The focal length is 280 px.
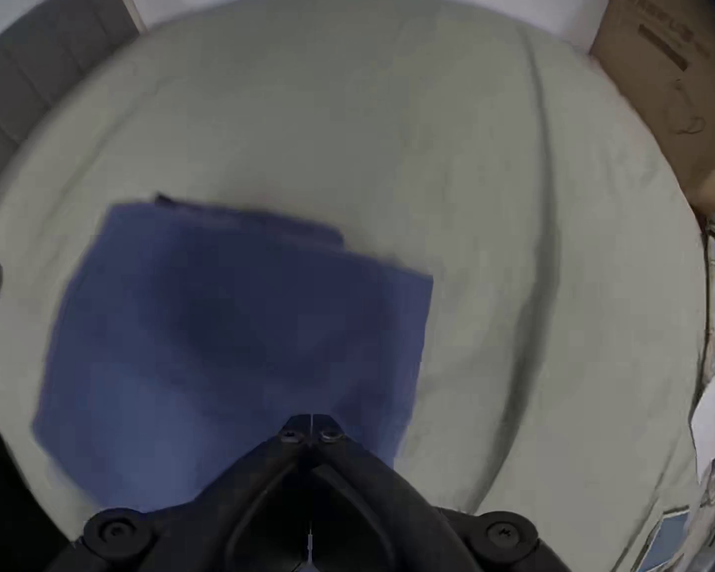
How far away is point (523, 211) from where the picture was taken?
18.6cm

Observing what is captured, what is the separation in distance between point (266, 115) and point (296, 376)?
21.9 centimetres

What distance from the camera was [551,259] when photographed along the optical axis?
0.568 ft

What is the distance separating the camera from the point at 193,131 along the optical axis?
0.21 metres

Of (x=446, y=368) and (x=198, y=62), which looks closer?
(x=446, y=368)

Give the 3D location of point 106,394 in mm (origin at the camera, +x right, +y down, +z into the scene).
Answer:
(-147, 65, 113)

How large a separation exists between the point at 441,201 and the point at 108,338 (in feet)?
0.77

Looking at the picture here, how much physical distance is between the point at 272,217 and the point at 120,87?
17.17 inches

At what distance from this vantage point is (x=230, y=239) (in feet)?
0.49

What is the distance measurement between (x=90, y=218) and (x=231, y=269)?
180 mm

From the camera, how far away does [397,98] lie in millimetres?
226

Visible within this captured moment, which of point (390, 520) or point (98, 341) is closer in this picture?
point (390, 520)

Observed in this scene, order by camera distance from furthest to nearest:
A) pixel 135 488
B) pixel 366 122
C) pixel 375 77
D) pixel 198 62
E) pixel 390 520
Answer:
pixel 198 62
pixel 375 77
pixel 366 122
pixel 135 488
pixel 390 520

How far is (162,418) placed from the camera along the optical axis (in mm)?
115

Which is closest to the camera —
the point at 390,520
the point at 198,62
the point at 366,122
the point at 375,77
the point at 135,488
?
the point at 390,520

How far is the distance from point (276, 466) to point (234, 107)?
28.7cm

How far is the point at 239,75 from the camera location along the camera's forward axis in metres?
0.24

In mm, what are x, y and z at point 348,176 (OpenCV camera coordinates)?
(-4, -76, 187)

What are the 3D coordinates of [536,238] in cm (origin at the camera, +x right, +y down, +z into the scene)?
(13.1, -3.5, 17.8)

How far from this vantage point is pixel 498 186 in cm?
19.2

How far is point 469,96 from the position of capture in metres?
0.23

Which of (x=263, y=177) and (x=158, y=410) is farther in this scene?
(x=263, y=177)

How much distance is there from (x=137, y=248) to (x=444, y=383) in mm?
209
